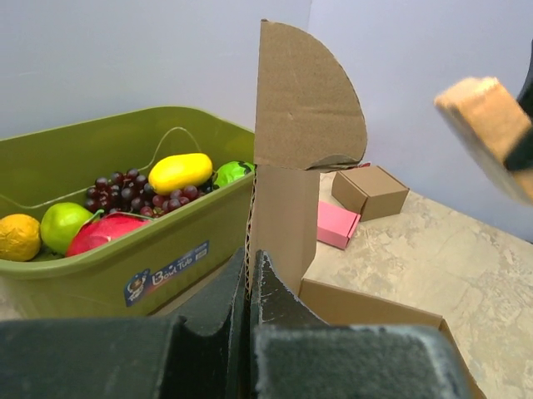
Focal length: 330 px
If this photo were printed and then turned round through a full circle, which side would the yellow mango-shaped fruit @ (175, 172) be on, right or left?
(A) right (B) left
B
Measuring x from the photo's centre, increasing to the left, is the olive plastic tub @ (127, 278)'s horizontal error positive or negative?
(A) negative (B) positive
B
